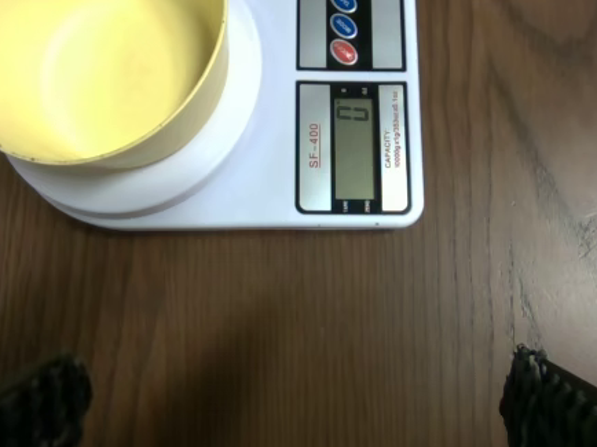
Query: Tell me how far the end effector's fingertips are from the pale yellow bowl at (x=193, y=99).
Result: 0.113 m.
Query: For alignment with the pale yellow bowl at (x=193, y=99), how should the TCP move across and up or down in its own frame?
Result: Left: 0.038 m, up: 0.041 m.
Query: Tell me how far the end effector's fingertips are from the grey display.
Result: 0.149 m.
